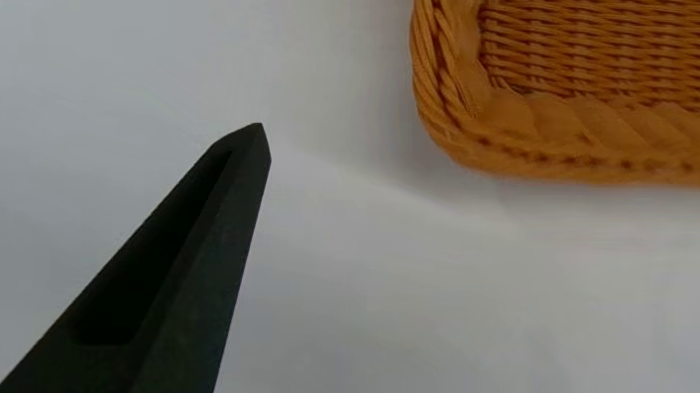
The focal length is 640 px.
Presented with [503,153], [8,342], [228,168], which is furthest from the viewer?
[8,342]

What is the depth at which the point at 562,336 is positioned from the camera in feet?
1.068

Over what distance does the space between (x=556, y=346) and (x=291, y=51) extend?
20.4cm

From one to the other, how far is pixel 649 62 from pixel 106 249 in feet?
0.951

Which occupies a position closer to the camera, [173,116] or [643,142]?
[643,142]

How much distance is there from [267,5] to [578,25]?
162 mm

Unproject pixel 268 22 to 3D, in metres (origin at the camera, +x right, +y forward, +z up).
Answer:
(-0.039, 0.327, 0.087)

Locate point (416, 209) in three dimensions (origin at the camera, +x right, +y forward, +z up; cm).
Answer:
(3.5, 32.6, -0.6)

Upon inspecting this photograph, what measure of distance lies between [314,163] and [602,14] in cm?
17.2

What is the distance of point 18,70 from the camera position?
0.326 metres

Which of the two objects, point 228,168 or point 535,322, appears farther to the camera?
point 535,322

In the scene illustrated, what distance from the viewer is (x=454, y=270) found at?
32.6 cm

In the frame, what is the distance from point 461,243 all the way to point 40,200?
0.198 metres

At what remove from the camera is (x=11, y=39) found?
1.072 feet

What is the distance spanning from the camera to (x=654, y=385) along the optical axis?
0.325 meters

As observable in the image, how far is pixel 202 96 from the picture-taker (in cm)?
32.6

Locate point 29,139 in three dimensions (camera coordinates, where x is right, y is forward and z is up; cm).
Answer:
(-14.5, 32.6, 2.7)

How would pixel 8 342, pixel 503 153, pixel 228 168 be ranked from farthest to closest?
pixel 8 342 > pixel 503 153 > pixel 228 168

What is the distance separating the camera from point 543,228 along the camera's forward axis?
326 millimetres

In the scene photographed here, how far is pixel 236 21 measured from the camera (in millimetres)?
327

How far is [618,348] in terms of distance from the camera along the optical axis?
1.067 feet

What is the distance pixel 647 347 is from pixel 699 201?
0.282ft

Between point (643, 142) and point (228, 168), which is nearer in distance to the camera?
point (228, 168)
